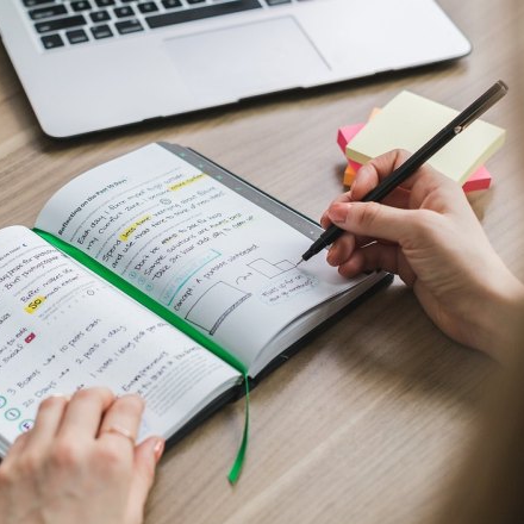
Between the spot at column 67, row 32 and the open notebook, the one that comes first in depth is the open notebook.
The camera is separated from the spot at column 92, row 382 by 75.1 cm.
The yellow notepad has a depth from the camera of 87.6 cm.
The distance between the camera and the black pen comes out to 82.2 cm.
